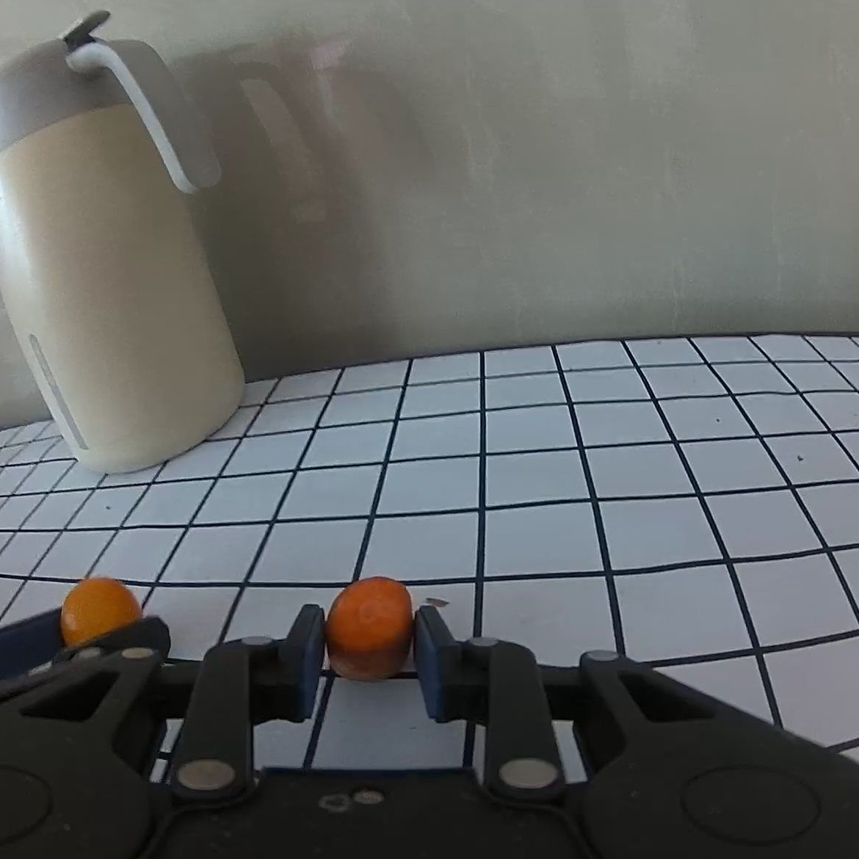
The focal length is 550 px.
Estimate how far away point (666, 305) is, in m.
0.33
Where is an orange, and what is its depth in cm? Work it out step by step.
Location: (368, 625)
Opposite edges: (369, 578), (369, 679)
Size in the image = 679 - 578 = 101 px
Physical size ~ 2.6 cm
Depth = focal length * physical size / size in the image = 550 * 2.6 / 101 = 14.2 cm
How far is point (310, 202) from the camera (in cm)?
33.7
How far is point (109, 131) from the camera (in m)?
0.23
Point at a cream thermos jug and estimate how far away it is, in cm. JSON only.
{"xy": [95, 144], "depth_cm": 22.3}
